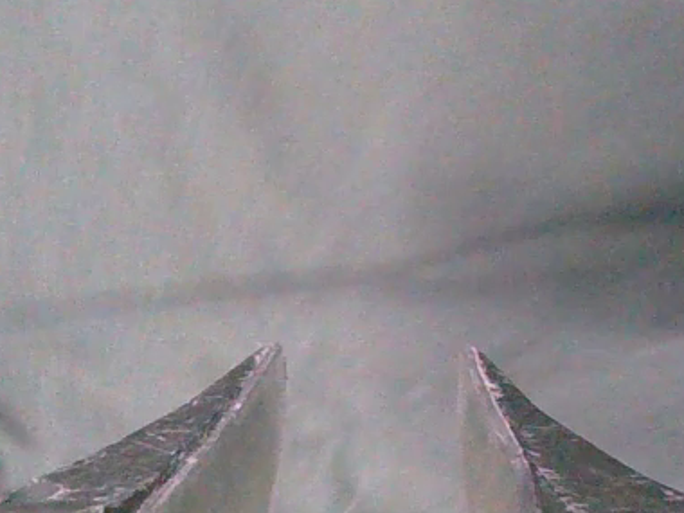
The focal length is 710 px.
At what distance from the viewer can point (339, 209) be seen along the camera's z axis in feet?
0.64

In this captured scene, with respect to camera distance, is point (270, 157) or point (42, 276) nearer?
point (270, 157)

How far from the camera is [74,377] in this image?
230mm

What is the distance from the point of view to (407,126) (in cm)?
18.3

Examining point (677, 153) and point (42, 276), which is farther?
point (42, 276)

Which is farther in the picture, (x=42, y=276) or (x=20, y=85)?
(x=42, y=276)

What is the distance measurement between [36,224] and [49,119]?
0.03 meters

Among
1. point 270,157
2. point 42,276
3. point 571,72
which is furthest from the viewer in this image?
point 42,276

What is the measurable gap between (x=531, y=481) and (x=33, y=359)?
19.3cm

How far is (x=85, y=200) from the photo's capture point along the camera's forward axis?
207 millimetres

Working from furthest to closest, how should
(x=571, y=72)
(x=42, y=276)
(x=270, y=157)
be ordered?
(x=42, y=276) → (x=270, y=157) → (x=571, y=72)

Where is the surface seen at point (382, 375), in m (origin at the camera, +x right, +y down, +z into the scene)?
(0.012, 0.036, 0.210)

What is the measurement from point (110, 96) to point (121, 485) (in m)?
0.14

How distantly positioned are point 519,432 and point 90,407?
176 mm

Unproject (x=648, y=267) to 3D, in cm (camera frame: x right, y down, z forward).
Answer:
(8.3, 0.3, 18.5)

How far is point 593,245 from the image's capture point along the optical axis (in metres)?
0.19

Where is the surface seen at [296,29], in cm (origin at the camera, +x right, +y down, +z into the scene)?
(-1.1, -5.7, 18.0)

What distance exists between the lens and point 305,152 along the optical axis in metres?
0.19

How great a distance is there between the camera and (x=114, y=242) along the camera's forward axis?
0.21 meters

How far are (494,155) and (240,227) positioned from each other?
7.3 centimetres

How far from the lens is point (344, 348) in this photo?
20.9cm

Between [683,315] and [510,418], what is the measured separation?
0.368 ft

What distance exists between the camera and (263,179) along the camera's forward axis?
0.640 ft
